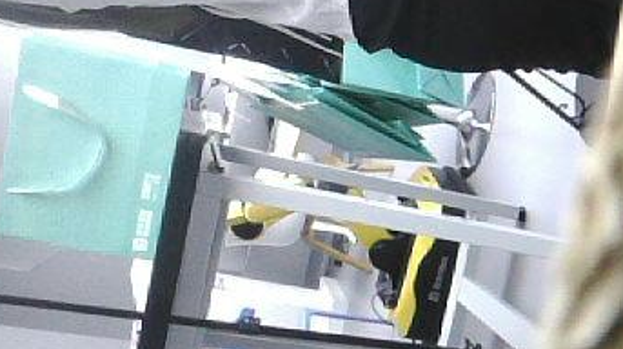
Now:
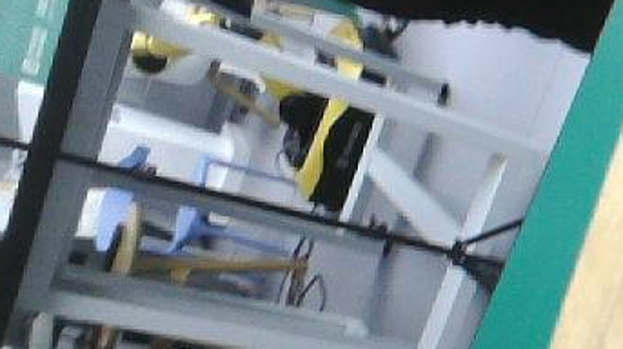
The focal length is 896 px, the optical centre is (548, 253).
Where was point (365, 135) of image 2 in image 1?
[453, 265]
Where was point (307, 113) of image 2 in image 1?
[396, 254]
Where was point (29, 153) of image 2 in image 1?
[144, 322]
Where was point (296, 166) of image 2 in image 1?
[391, 306]
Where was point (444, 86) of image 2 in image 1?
[520, 211]
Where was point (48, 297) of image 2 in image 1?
out of view
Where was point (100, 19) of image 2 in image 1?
[198, 194]
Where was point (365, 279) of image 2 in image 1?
out of view
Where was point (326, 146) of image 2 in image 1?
[416, 282]
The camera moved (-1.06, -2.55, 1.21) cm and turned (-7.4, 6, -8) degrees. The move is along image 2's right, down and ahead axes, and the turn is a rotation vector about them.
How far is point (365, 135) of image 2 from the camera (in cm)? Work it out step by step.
Same point in image 1: (453, 265)
Lens distortion: small
Corrected for the turn = (453, 265) rotated by (7.4, -6, 8) degrees = (363, 128)
Parallax in y = 128 - 135 = -7 px, too small to triangulate
Estimated depth: about 268.0 cm
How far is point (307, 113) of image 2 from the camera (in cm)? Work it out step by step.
Same point in image 1: (396, 254)
Lens distortion: small
Corrected for the turn = (396, 254) rotated by (7.4, -6, 8) degrees = (305, 108)
Parallax in y = 108 - 113 = -5 px, too small to triangulate
Estimated depth: about 300.2 cm
